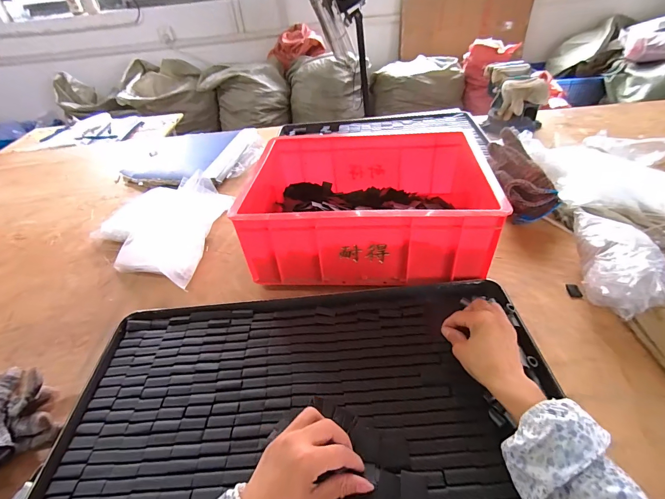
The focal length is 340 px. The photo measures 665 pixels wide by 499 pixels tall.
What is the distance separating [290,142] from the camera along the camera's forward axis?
0.720 meters

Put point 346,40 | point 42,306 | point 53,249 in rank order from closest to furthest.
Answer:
1. point 42,306
2. point 53,249
3. point 346,40

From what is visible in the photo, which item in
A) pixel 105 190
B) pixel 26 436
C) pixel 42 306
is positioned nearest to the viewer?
pixel 26 436

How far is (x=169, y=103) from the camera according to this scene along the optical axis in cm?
214.2

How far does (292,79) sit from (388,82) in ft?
2.162

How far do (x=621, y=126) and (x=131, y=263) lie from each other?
134.7cm

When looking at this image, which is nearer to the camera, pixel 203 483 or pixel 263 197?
pixel 203 483

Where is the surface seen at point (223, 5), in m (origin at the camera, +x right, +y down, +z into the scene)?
(-0.731, -1.642, 2.321)

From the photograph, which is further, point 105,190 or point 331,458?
point 105,190

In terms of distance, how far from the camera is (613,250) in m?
0.498

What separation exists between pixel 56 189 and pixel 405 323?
102.3cm

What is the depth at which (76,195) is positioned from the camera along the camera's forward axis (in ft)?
3.016

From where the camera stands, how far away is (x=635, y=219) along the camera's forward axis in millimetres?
639

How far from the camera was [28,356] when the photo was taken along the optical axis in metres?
0.543

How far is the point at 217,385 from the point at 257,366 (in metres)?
0.055

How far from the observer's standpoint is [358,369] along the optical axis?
45.7cm

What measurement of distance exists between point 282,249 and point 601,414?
465 mm

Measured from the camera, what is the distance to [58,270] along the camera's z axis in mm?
691

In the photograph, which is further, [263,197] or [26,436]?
[263,197]

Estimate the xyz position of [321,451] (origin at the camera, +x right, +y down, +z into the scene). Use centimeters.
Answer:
(-1.0, 17.9, 30.6)

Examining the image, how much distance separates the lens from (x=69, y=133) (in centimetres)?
135.4

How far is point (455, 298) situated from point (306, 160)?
0.421 metres

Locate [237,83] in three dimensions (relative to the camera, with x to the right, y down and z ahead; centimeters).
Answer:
(-63.5, -110.7, 229.5)
